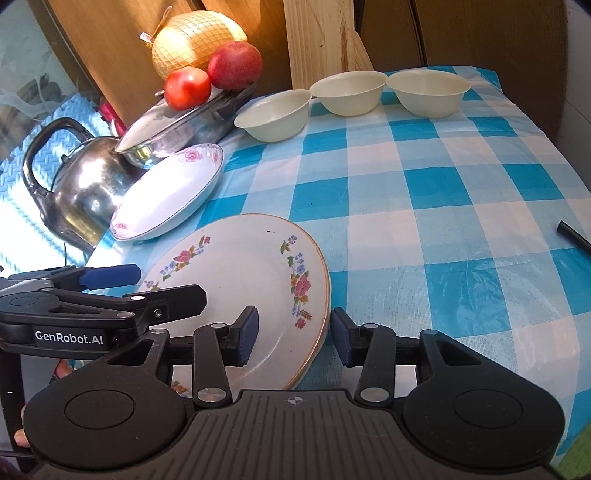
- Depth reading at the spot at [397, 244]?
- It's 19.8 cm away.
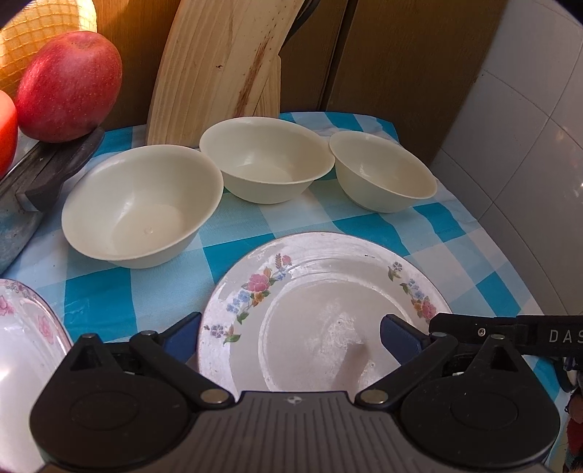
- Depth reading at the spot at [118, 148]?
- It's 24.6 cm away.
